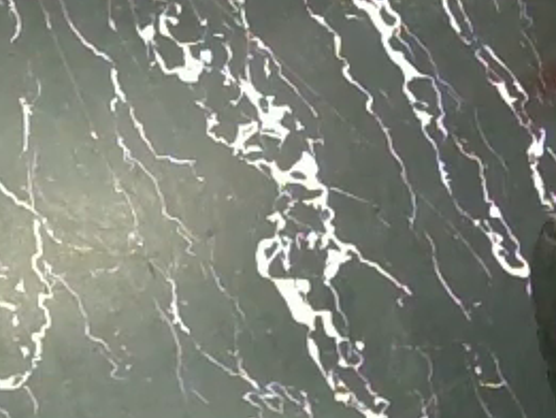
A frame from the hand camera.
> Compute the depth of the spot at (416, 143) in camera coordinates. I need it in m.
0.538
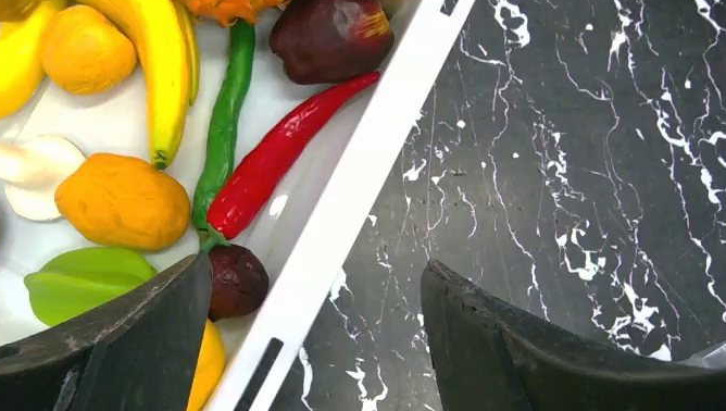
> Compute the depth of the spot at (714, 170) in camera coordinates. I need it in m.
0.362
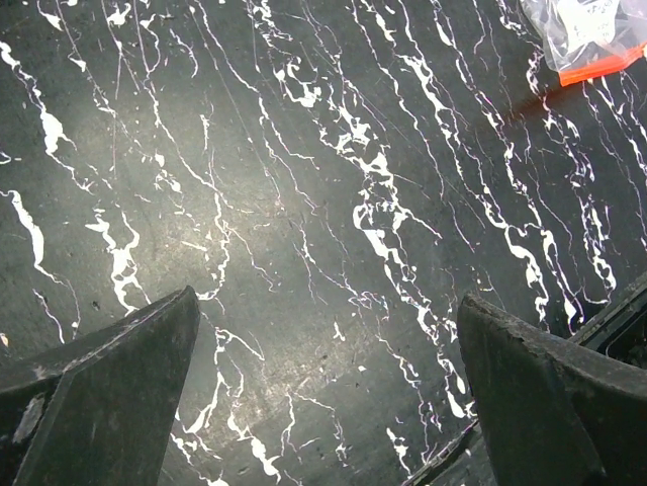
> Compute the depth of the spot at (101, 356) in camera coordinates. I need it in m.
0.090
